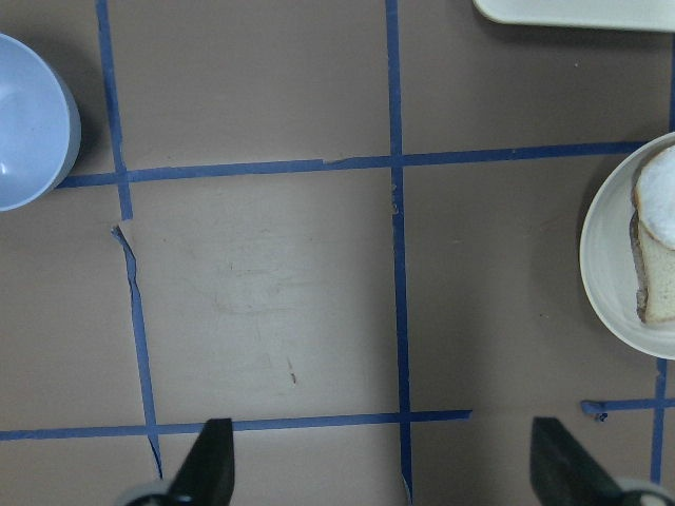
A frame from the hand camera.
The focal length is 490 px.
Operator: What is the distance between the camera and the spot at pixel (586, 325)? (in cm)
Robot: about 44.8 centimeters
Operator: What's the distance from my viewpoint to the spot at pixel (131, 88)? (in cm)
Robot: about 41.5 centimeters
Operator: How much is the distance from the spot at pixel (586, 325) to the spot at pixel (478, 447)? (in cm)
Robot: about 15.4 centimeters
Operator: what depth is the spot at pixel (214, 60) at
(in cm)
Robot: about 41.2 centimeters
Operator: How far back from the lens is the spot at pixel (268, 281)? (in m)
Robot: about 0.442 meters
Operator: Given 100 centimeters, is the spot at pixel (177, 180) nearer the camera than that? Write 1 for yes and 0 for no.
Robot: 1
